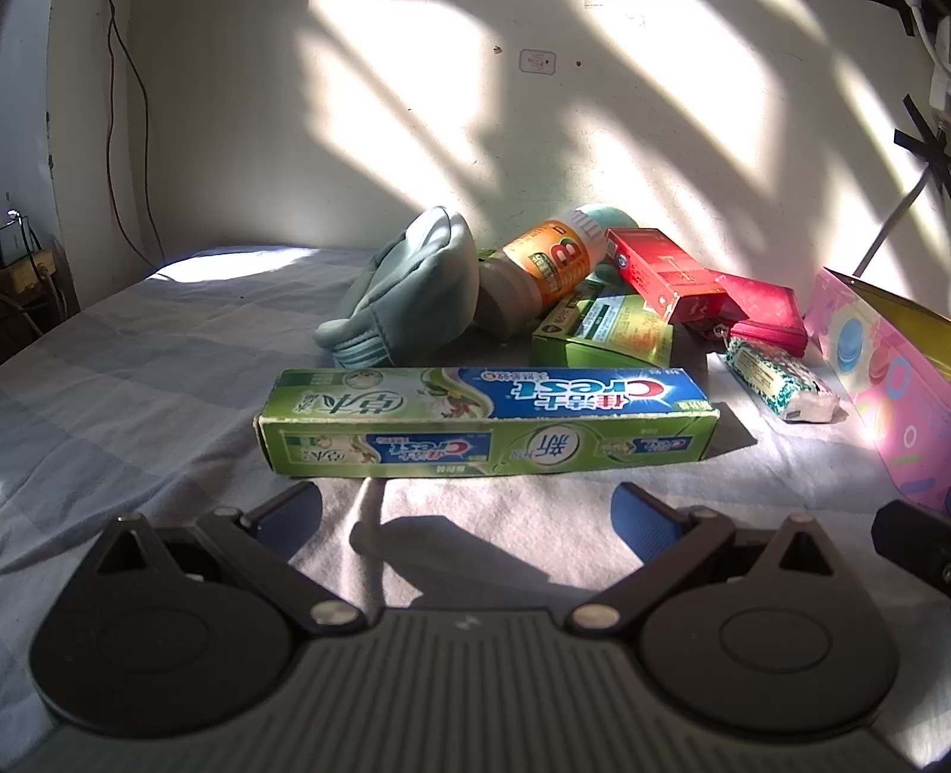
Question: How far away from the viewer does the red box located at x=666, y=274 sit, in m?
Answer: The depth is 0.271 metres.

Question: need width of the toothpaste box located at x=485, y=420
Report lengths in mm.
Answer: Probably around 48 millimetres.

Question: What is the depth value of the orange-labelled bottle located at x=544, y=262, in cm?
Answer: Somewhere near 27.5 centimetres.

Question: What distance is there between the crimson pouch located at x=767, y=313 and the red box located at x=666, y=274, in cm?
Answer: I'd say 10.7 centimetres.

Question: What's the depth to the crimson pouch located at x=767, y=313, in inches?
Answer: Close to 11.4 inches.

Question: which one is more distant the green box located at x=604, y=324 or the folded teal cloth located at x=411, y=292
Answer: The green box, by depth.

